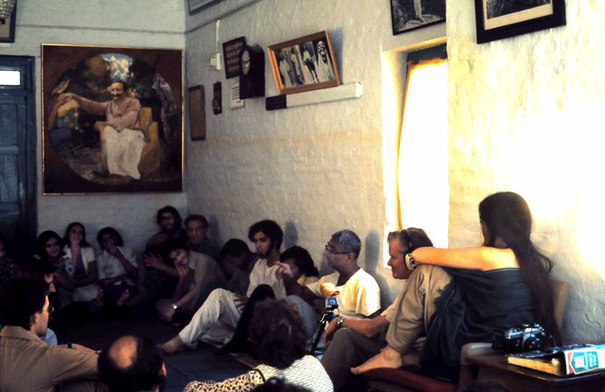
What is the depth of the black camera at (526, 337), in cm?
402.7
